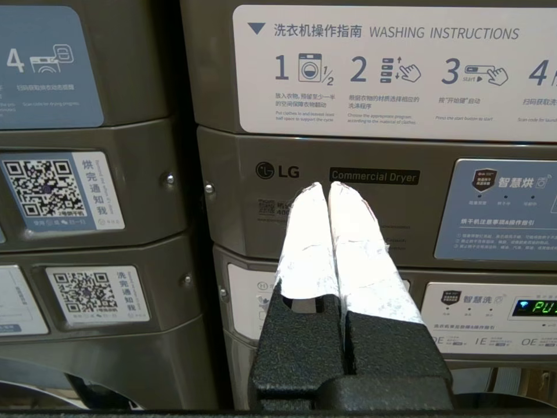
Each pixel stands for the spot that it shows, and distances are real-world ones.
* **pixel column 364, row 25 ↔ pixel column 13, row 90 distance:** 0.292 meters
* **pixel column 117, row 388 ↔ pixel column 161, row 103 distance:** 0.403 meters
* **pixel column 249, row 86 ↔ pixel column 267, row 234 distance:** 0.142 meters
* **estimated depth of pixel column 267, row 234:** 0.371 meters
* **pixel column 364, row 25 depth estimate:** 0.268 meters
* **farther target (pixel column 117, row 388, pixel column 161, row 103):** pixel column 117, row 388
